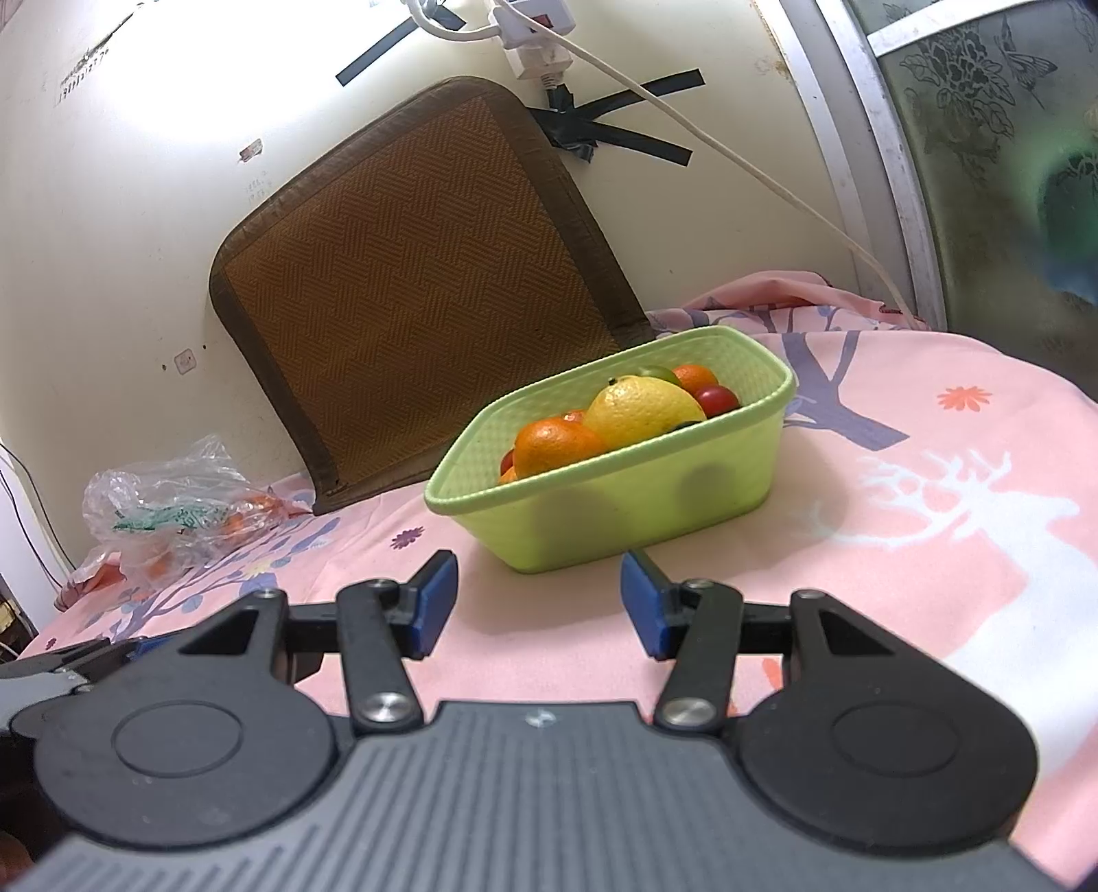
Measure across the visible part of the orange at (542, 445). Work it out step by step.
Physical span ≈ 3.7 cm
Endpoints: (512, 455), (593, 431)
Span in the image = sqrt((593 - 512)^2 + (455 - 431)^2) = 84 px
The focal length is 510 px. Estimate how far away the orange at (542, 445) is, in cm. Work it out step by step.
Distance = focal length * physical span / span in the image = 510 * 3.7 / 84 = 22.5 cm
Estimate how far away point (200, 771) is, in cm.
3.8
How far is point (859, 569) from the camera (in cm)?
15.1
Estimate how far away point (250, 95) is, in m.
0.41
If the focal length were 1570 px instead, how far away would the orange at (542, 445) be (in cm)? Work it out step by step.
Distance = focal length * physical span / span in the image = 1570 * 3.7 / 84 = 69.2 cm
